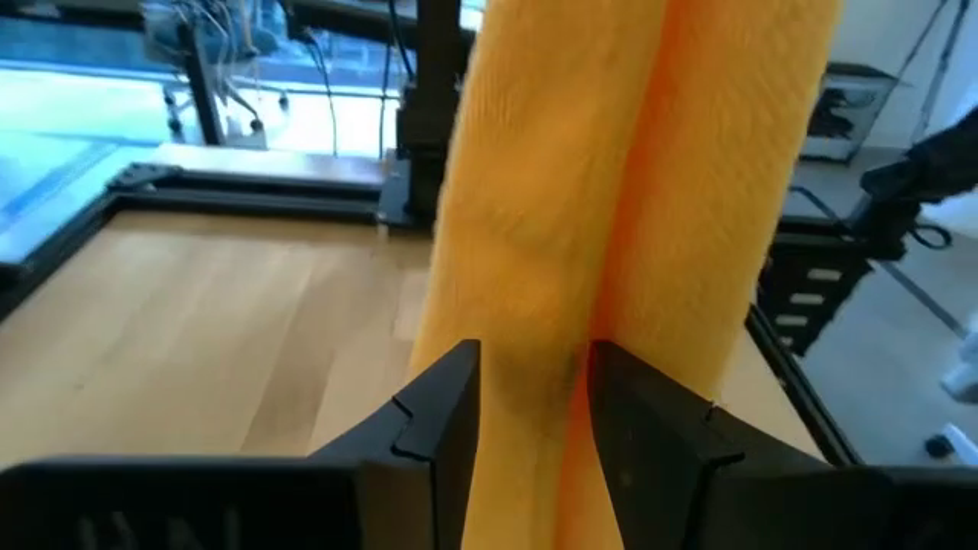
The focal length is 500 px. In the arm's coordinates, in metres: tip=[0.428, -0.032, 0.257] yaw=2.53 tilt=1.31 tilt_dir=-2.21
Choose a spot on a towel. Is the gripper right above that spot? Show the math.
Towel: at (639, 98)
Where the gripper would land: (539, 365)
Offset right in the picture ≈ 0.013 m
Offset up in the picture ≈ 0.021 m
Picture right, in the arm's axes = (cos(yaw), sin(yaw)) = (cos(2.53), sin(2.53)) = (-0.819, 0.574)
Picture up, in the arm's axes = (-sin(yaw), cos(yaw)) = (-0.574, -0.819)
Move = offset right × picture right + offset up × picture up = 0.013 × (-0.819, 0.574) + 0.021 × (-0.574, -0.819) = (-0.023, -0.010) m
New position = tip + move = (0.428, -0.032) + (-0.023, -0.010) = (0.405, -0.042) m
Distance to move = √((-0.023)² + (-0.010)²) = 0.025 m
Lined up (within 0.02 m)? 0.025 ≥ 0.02, so no
